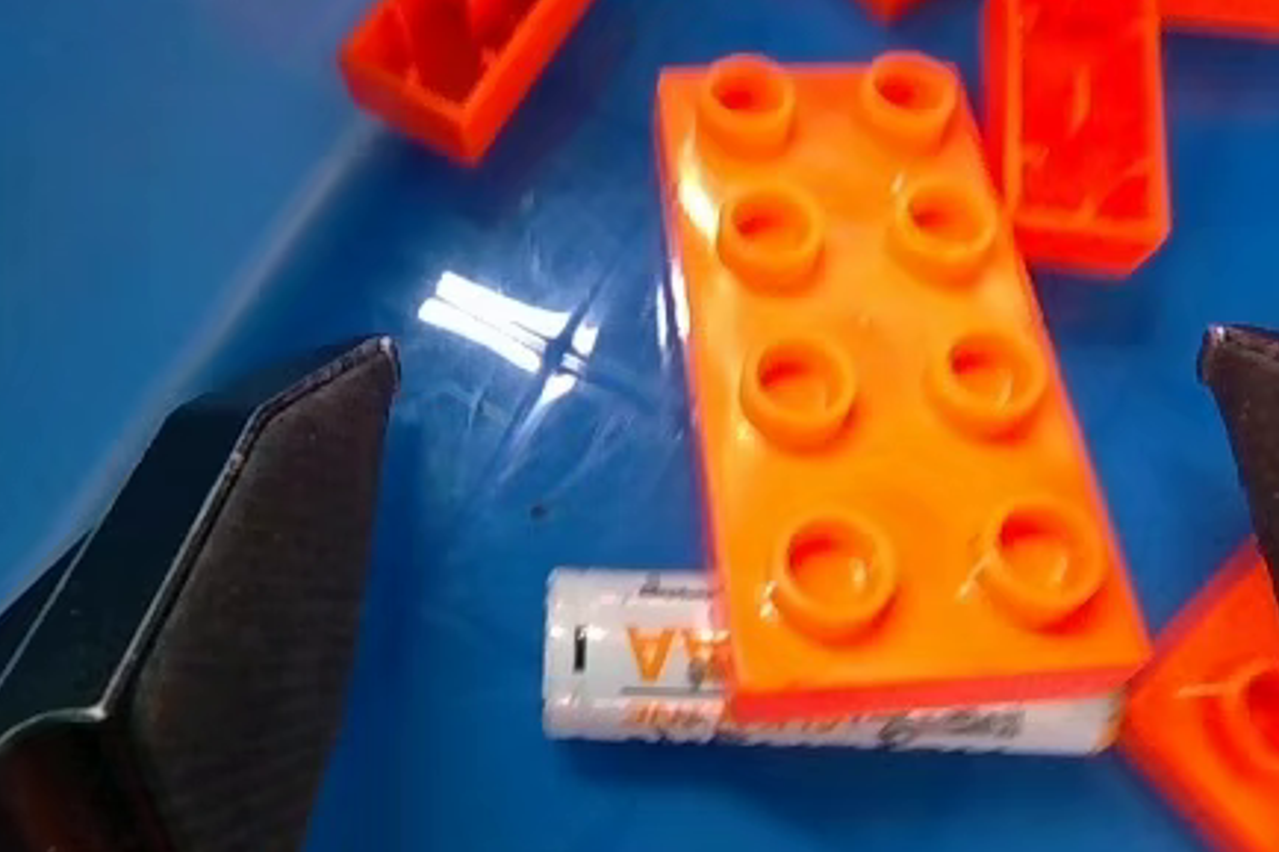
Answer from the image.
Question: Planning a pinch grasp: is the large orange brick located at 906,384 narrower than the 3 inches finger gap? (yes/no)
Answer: yes

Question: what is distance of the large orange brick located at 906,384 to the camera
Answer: roughly 0.103 meters

